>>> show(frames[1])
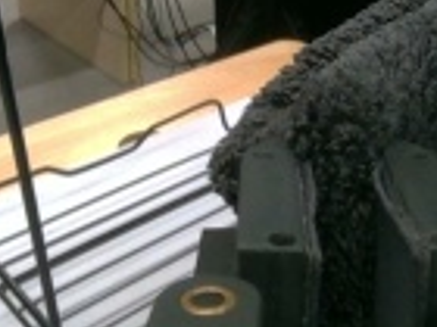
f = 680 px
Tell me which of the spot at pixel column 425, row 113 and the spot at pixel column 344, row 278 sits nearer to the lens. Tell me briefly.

The spot at pixel column 344, row 278 is nearer the lens.

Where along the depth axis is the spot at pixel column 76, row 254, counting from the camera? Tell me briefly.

Maybe 42.1 cm.

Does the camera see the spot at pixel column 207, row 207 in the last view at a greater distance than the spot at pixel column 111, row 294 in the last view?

yep

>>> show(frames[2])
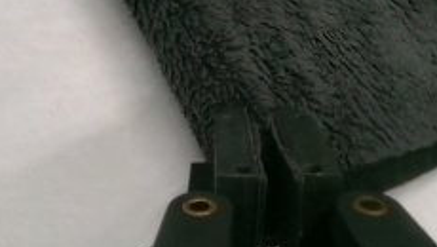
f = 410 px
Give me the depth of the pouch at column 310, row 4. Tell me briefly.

Depth: 13.2 cm.

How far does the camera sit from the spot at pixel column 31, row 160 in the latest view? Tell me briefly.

11.1 cm from the camera.

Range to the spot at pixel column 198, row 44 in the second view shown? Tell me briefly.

Depth: 11.0 cm.

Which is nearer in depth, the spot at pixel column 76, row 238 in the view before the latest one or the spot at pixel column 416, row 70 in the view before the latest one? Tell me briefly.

That's the spot at pixel column 416, row 70 in the view before the latest one.

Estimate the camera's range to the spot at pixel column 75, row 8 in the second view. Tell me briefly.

It's roughly 13.0 cm from the lens.

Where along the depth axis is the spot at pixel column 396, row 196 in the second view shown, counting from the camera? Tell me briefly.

Approximately 13.0 cm.

